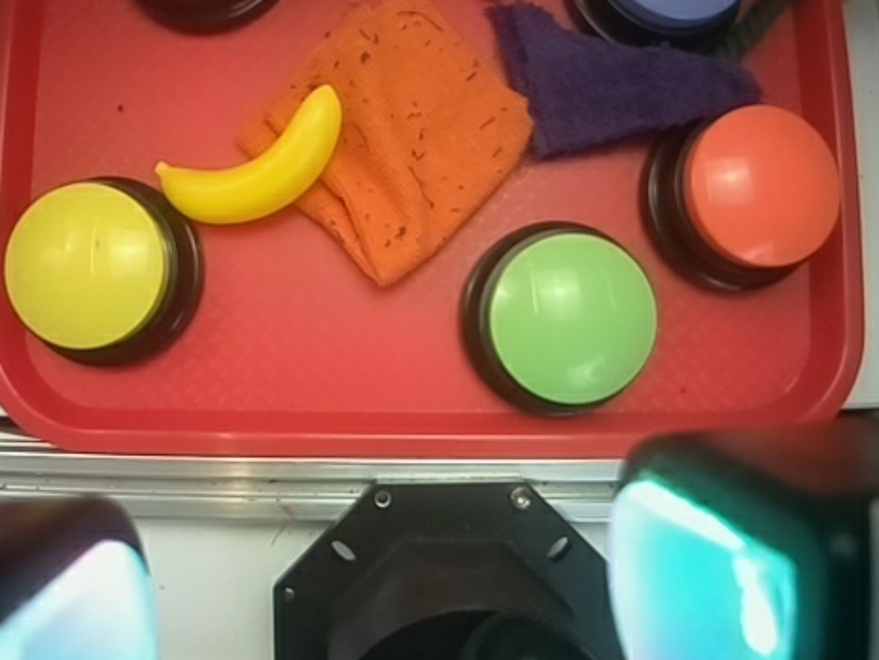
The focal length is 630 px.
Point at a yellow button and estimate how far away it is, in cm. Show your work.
Pixel: (87, 254)
Endpoints: (49, 193), (123, 340)
Size in the image = √((123 − 49)² + (340 − 193)²) = 165 px
Actual size ≈ 6.6 cm
Distance = focal length × actual size / size in the image = 630 × 6.6 / 165 = 25.2 cm
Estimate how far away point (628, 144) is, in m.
0.291
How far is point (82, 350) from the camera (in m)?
0.255
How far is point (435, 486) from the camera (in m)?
0.264
